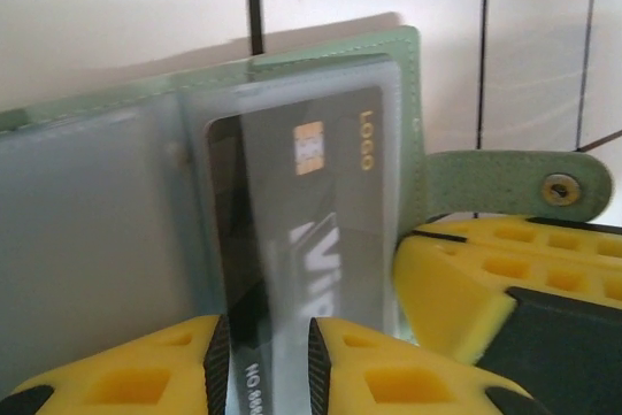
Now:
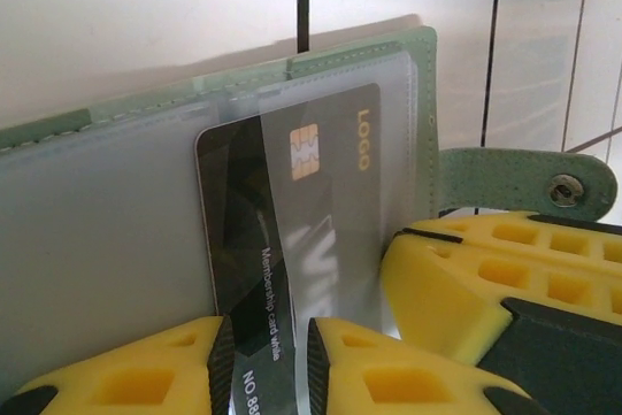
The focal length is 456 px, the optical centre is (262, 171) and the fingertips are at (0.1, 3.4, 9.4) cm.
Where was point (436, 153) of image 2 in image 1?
[423, 157]
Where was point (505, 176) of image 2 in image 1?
[497, 178]
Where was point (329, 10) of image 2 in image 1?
[287, 10]
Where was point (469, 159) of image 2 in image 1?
[459, 162]
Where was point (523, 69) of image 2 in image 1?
[528, 64]
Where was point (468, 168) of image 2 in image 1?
[458, 171]
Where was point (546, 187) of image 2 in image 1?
[541, 188]
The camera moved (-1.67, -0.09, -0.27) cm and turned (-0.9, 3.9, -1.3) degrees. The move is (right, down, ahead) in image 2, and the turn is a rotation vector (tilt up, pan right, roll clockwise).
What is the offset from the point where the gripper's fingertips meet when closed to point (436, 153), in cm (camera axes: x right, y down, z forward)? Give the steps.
In image 1: (423, 157)
Lens distortion: small
Corrected for the turn = (423, 157) rotated by (0.9, -3.9, 1.3) degrees = (389, 153)
Disparity in x = 389 - 436 = -47 px
Pixels from centre = 389 - 262 = 127 px
Depth = (focal length * move right - pixels from centre * move ahead) / disparity = (456 * (-1.67) - 127 * (-0.27)) / (-47) = (-761.52 - (-34.29)) / (-47) = -727.23 / (-47) = 15.5 cm
Right of the camera = (x - centre x) * depth / focal length = (436 - 262) * 15.5 / 456 = 5.9 cm
Down from the camera = (y - centre y) * depth / focal length = (153 - 171) * 15.5 / 456 = -0.6 cm
Offset = (right, down, depth) - fingertips = (5.9, -0.6, 15.5) - (0.1, 3.4, 9.4) = (5.8, -4.0, 6.1) cm
Would the fingertips close on that exact spot? no
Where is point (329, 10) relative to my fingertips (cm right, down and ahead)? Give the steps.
In image 1: (287, 10)
Lens distortion: small
Corrected for the turn = (287, 10) rotated by (0.9, -3.9, 1.3) degrees = (260, 2)
Disparity in x = 260 - 329 = -69 px
Pixels from centre = 260 - 262 = -2 px
Depth = (focal length * move right - pixels from centre * move ahead) / disparity = (456 * (-1.67) - (-2) * (-0.27)) / (-69) = (-761.52 - 0.54) / (-69) = -762.06 / (-69) = 11.0 cm
Right of the camera = (x - centre x) * depth / focal length = (329 - 262) * 11.0 / 456 = 1.6 cm
Down from the camera = (y - centre y) * depth / focal length = (10 - 171) * 11.0 / 456 = -3.9 cm
Offset = (right, down, depth) - fingertips = (1.6, -3.9, 11.0) - (0.1, 3.4, 9.4) = (1.5, -7.3, 1.6) cm
Would the fingertips close on that exact spot? no
